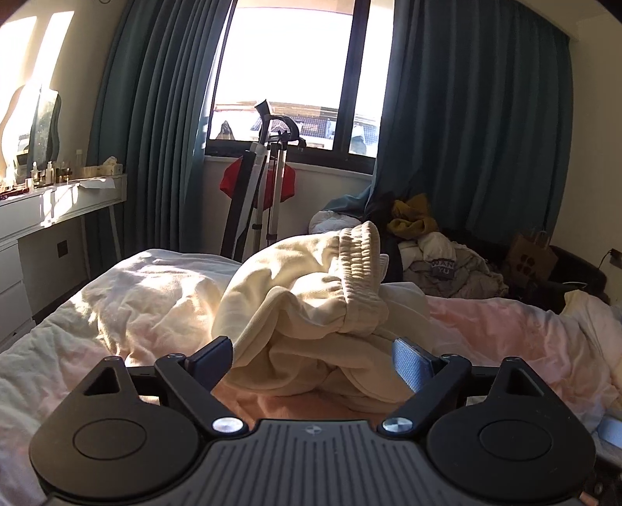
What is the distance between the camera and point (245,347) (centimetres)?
roughly 28 centimetres
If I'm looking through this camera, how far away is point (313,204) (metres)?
roughly 1.55 metres
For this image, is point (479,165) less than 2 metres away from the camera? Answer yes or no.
yes
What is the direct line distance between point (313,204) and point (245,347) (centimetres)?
roughly 135 centimetres
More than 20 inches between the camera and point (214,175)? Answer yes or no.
yes
